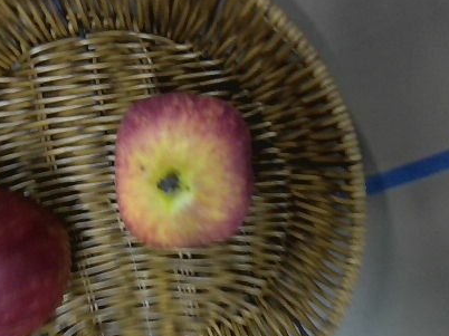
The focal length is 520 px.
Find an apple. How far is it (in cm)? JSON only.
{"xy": [183, 145], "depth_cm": 22.3}
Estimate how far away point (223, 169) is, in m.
0.224
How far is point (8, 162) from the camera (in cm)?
28.9
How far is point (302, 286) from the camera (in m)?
0.280
